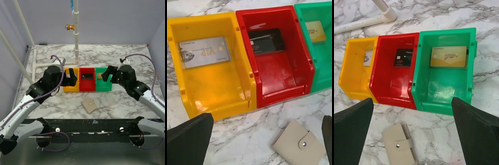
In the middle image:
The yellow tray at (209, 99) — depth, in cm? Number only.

37.3

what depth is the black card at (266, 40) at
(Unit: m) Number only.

0.418

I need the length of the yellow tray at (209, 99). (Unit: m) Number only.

0.180

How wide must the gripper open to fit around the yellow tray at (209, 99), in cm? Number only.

11.7

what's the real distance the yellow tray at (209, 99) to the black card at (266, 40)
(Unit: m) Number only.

0.176

